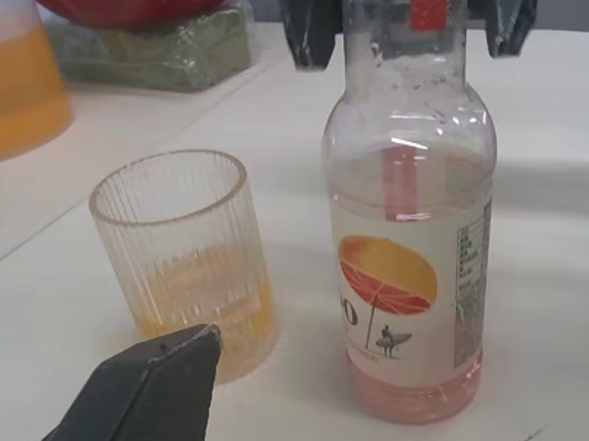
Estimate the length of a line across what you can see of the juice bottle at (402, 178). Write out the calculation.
Actual size ≈ 5.6 cm
Edges: (328, 178), (491, 178)
Size in the image = 491 - 328 = 163 px
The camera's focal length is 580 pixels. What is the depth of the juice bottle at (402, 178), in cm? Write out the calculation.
Distance = focal length × actual size / size in the image = 580 × 5.6 / 163 = 19.9 cm
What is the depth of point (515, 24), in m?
0.175
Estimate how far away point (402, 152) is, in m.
0.185
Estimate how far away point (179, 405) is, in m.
0.079
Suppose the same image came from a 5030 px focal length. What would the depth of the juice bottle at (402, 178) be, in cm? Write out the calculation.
Distance = focal length × actual size / size in the image = 5030 × 5.6 / 163 = 172.8 cm
